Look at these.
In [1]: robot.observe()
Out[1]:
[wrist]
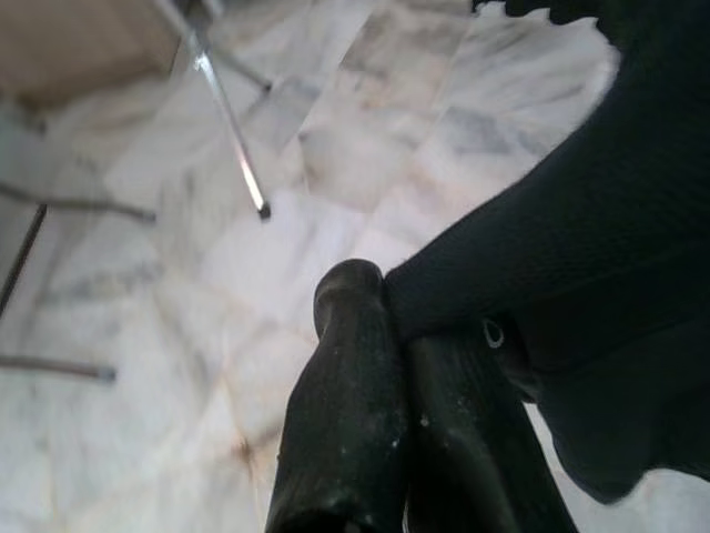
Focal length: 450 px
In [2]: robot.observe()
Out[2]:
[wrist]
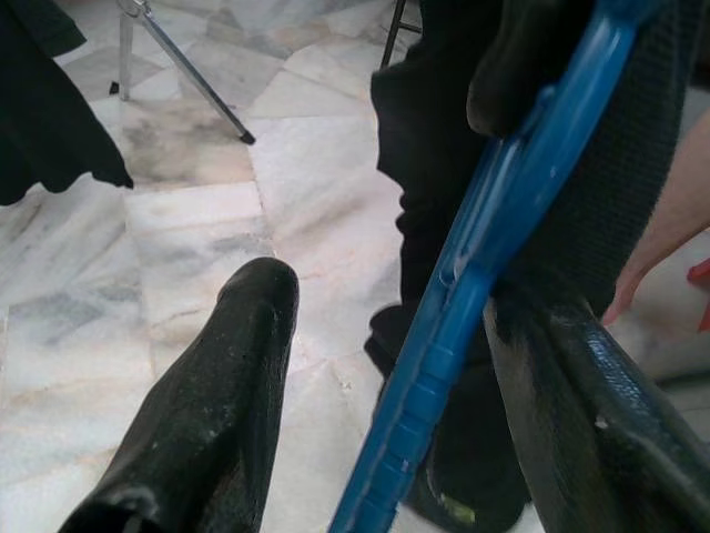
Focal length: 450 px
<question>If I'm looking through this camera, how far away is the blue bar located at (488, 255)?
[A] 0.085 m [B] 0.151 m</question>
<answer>A</answer>
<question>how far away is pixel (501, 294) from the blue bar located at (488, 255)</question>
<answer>0.008 m</answer>
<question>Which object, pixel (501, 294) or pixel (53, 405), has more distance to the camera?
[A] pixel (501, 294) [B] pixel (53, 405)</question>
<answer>B</answer>
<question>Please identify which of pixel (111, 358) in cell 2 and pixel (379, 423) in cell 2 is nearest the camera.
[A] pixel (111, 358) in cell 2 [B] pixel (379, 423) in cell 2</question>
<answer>B</answer>
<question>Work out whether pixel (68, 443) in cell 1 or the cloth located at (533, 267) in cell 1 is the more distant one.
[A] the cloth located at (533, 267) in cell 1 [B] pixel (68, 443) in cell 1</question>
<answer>B</answer>
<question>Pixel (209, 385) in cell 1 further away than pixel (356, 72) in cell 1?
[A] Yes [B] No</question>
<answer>B</answer>
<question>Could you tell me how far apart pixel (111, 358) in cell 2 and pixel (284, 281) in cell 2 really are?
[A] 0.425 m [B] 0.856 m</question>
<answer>B</answer>
